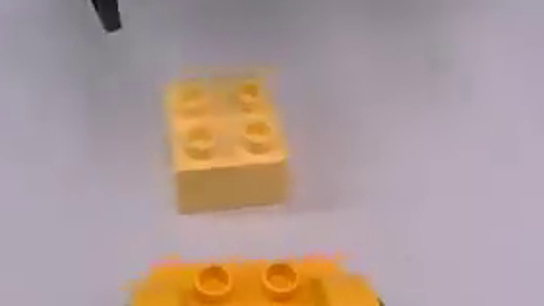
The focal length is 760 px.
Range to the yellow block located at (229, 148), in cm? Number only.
21.3

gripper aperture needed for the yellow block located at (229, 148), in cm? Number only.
3.2

